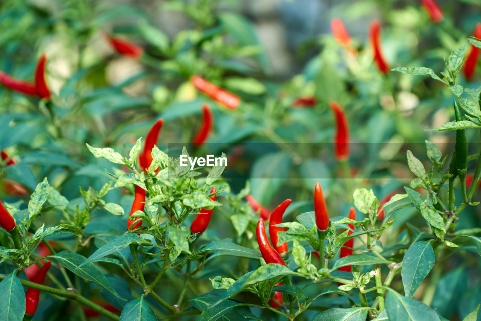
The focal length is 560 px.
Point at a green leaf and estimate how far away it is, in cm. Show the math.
Location: (84, 270)
Edges: (56, 253), (123, 298)
Span in the image = √((123 − 56)² + (298 − 253)²) = 81 px
Physical span ≈ 5.0 cm
Distance = focal length × physical span / span in the image = 560 × 5.0 / 81 = 34.6 cm
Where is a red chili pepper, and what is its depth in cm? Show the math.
Location: (348, 243)
Edges: (344, 271), (353, 207)
Span in the image = √((353 − 344)² + (271 − 207)²) = 65 px
Physical span ≈ 4.3 cm
Distance = focal length × physical span / span in the image = 560 × 4.3 / 65 = 37.0 cm
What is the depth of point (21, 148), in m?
0.523
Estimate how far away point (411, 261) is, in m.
0.328
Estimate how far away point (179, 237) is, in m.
0.317
